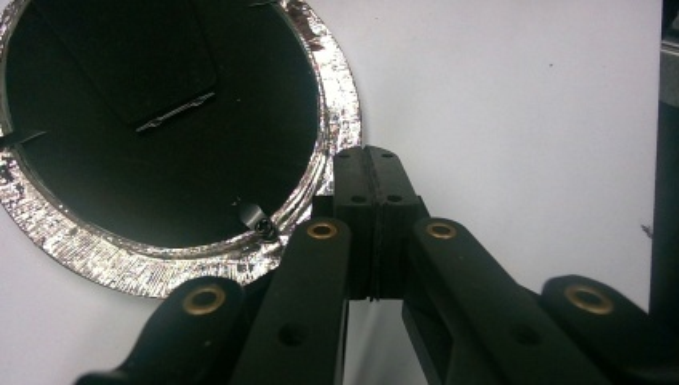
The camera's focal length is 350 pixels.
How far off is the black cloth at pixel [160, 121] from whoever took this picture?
125 millimeters
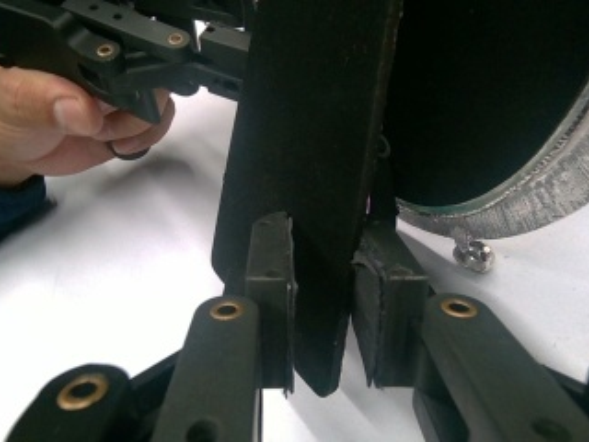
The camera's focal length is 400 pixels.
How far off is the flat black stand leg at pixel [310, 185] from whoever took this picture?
93 millimeters
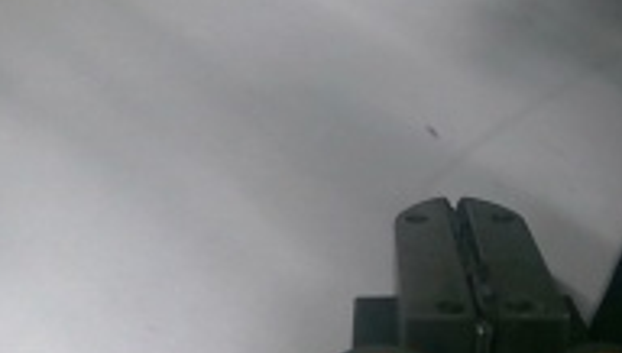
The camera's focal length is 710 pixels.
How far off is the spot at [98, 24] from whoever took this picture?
157 millimeters
